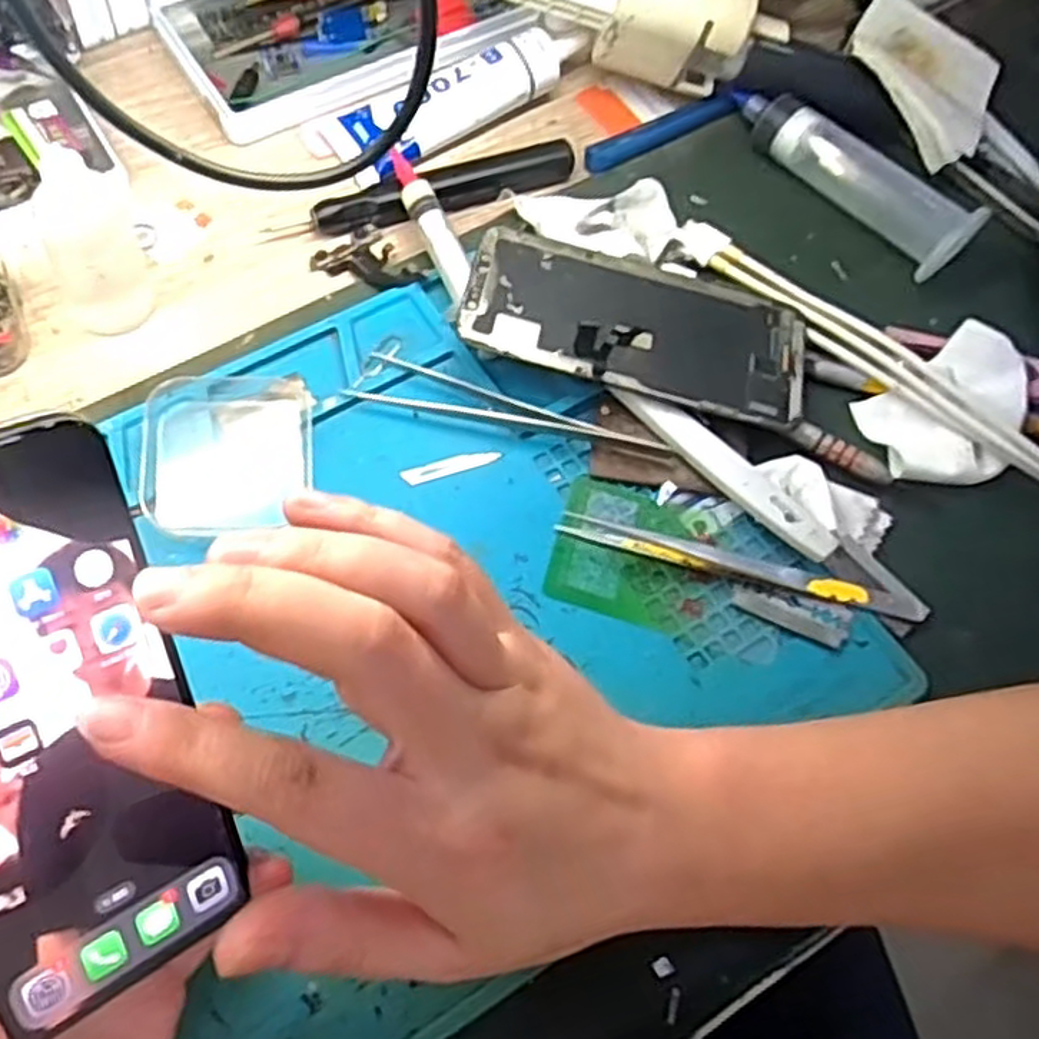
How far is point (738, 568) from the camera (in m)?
0.335
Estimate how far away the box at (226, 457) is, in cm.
34.6
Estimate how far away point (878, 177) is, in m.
0.405
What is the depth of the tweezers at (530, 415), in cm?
36.6
